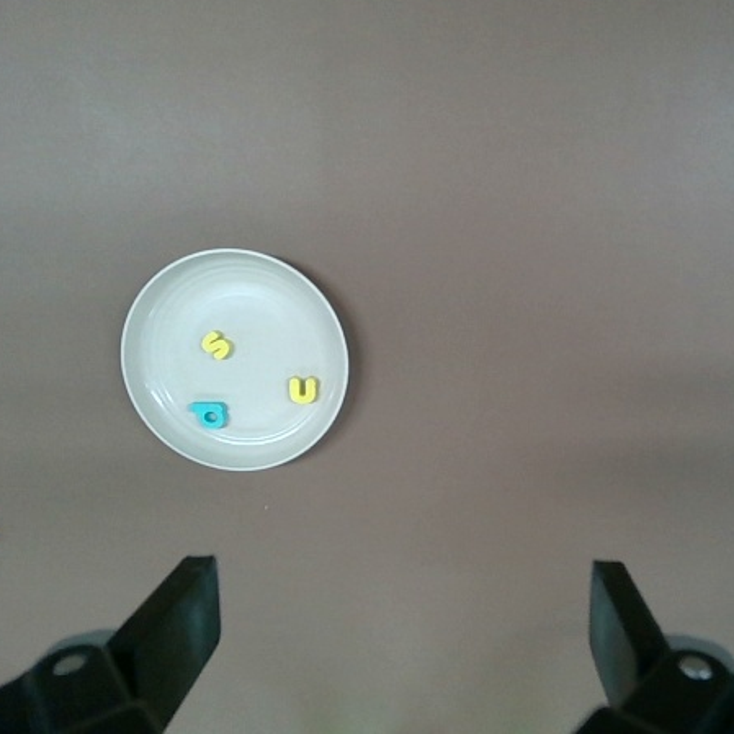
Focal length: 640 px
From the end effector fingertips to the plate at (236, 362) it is 17.7 inches.
